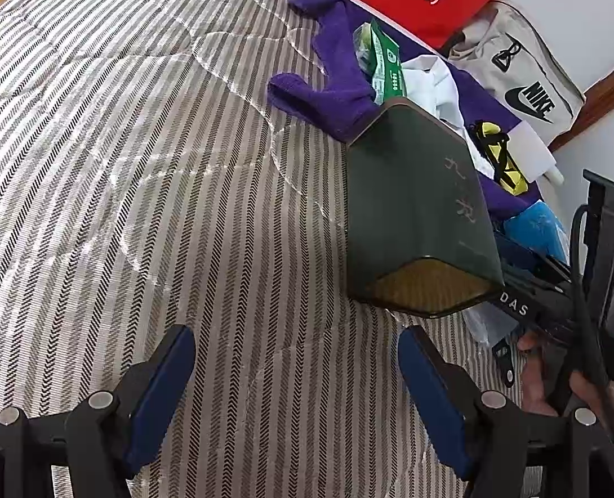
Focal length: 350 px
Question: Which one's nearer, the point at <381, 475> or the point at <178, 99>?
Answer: the point at <381, 475>

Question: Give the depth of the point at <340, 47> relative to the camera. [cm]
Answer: 25.7 cm

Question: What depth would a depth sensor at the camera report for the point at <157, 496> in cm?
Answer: 10.4 cm

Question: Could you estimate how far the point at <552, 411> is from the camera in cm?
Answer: 19.4 cm

